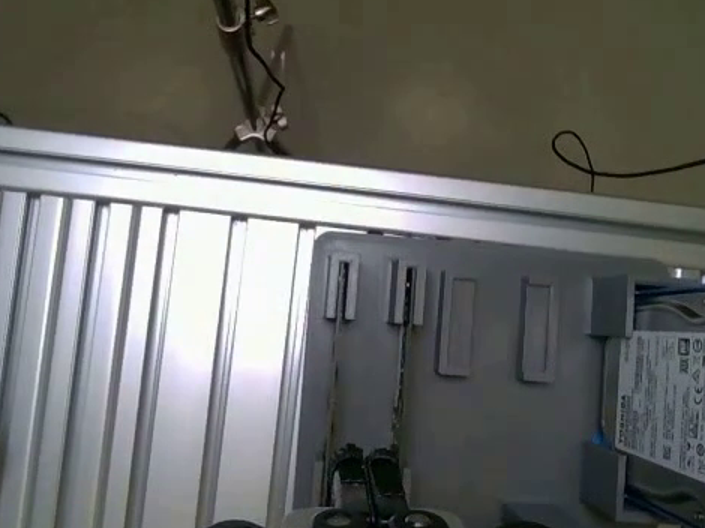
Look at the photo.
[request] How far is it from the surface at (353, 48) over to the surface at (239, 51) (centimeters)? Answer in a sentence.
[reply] A straight line from the surface at (353, 48) to the surface at (239, 51) would be 75.4 centimeters long.
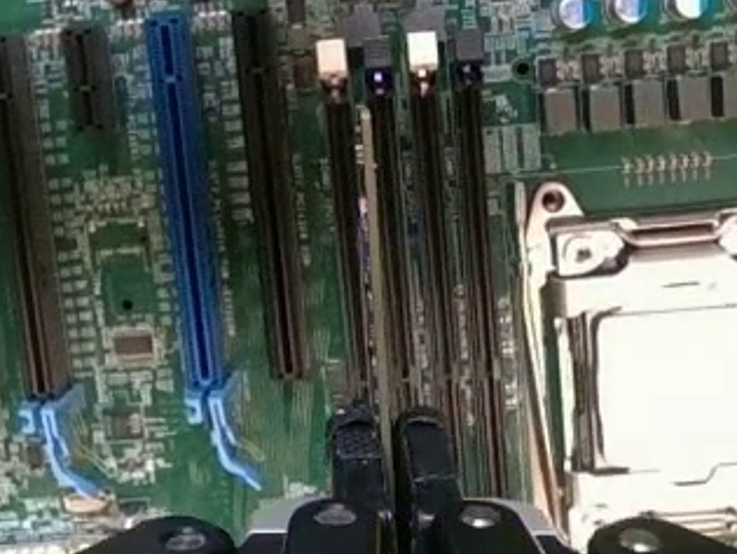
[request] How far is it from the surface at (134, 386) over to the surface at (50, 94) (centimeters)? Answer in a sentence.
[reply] A straight line from the surface at (134, 386) to the surface at (50, 94) would be 7.6 centimeters long.
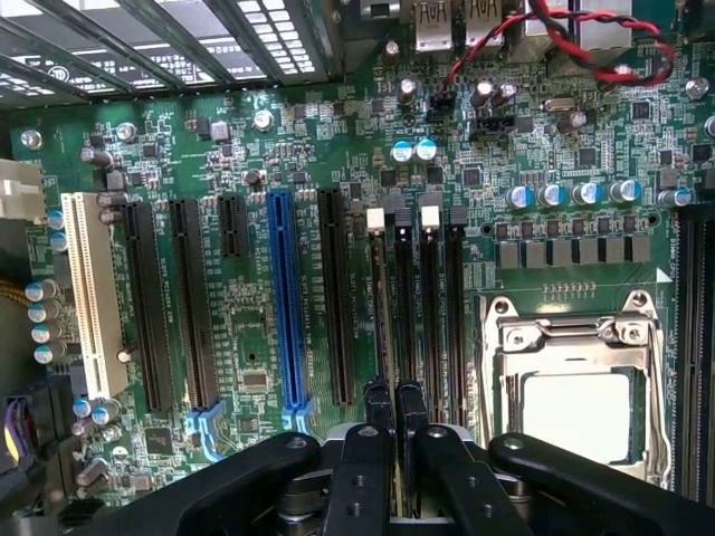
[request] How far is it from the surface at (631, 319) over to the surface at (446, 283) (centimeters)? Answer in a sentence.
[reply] A straight line from the surface at (631, 319) to the surface at (446, 283) would be 7.6 centimeters long.
